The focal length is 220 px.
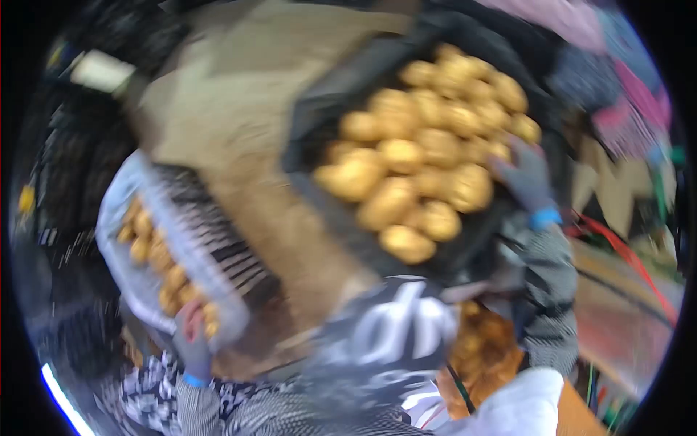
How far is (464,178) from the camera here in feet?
1.152

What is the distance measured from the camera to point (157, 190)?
360 mm

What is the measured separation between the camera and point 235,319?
0.363 m

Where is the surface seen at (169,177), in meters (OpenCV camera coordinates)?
(-0.475, -0.116, 0.426)

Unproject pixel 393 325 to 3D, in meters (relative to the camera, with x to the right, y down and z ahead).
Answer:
(0.031, 0.078, 0.156)

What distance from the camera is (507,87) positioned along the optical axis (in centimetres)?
32.6

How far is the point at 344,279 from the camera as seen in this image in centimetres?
61.1

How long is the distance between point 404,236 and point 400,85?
27.5 cm

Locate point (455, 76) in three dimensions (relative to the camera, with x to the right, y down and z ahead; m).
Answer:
(0.208, -0.297, 0.347)

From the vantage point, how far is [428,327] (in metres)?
0.155

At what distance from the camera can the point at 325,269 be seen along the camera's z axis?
2.014ft

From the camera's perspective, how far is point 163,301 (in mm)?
461

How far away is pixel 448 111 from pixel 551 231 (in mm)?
280

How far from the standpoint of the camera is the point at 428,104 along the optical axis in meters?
0.365
